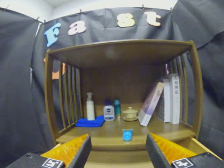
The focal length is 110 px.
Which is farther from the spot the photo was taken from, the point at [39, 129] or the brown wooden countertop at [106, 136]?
the point at [39, 129]
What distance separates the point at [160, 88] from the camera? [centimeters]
47.5 cm
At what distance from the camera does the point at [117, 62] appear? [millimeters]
589 mm
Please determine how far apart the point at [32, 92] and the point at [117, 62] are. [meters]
1.051 m
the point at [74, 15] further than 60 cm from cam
yes
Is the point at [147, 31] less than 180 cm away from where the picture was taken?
yes
